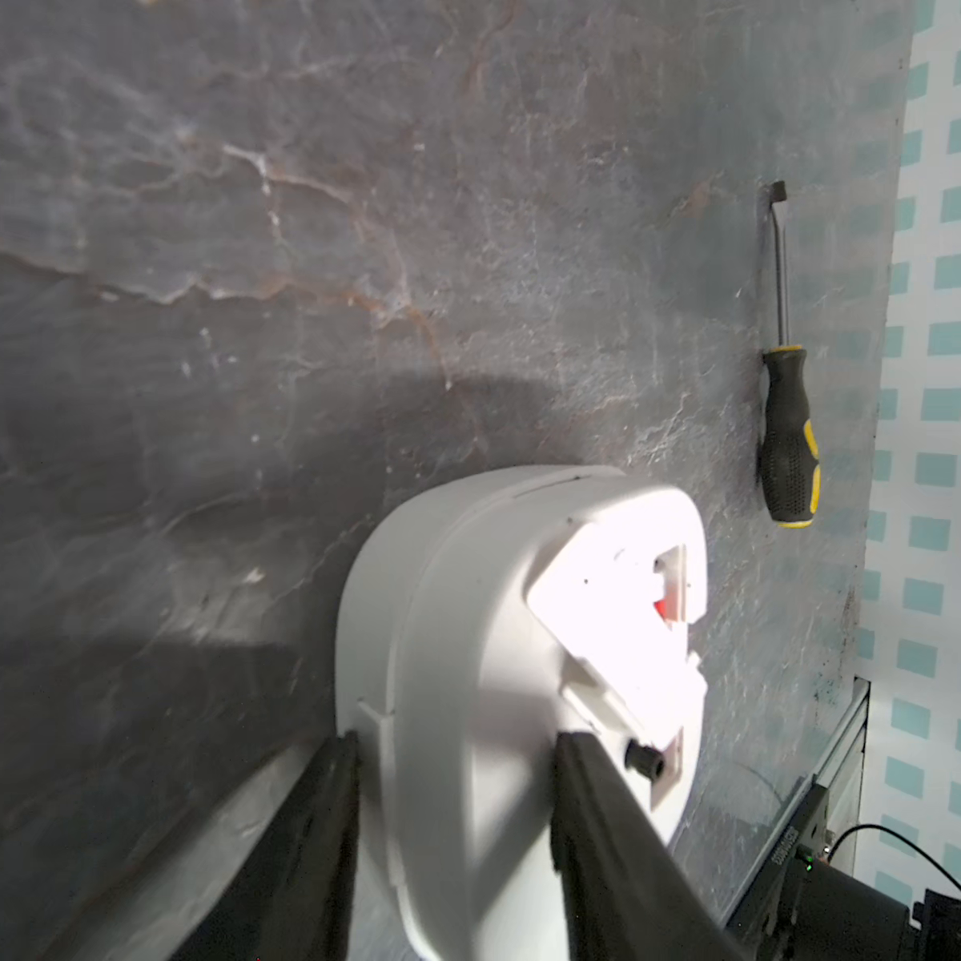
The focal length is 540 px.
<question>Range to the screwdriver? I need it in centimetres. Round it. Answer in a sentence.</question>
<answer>Relative to the camera, the screwdriver sits at a depth of 26 cm.</answer>
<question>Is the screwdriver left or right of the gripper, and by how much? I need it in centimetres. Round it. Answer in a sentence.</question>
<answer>In the left-right direction, the screwdriver is displaced from the claw by 17 cm right.</answer>
